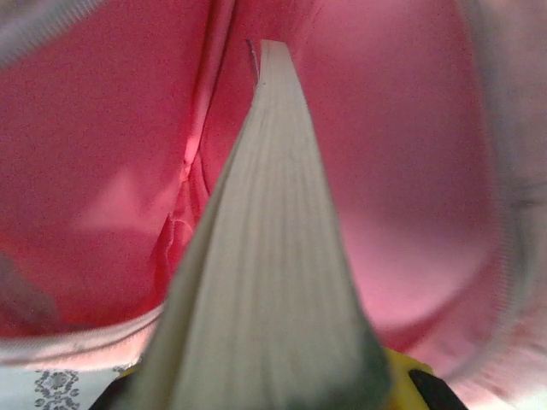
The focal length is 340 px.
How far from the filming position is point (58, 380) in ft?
2.123

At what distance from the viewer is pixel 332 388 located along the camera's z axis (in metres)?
0.059

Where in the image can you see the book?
(265,282)

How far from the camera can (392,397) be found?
0.056 m
